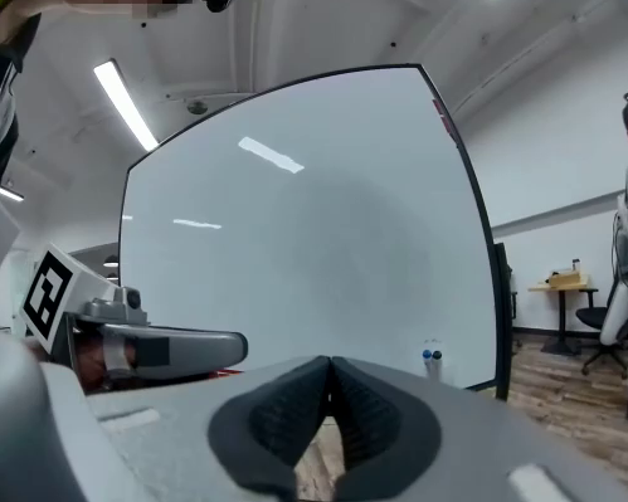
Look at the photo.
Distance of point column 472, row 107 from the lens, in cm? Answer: 174.8cm
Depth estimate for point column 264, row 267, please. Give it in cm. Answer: 42.5cm
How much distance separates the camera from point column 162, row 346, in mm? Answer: 99mm
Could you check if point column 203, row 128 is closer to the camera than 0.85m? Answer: Yes
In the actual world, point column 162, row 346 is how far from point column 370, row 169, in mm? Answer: 449mm
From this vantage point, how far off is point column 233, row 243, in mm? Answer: 451mm
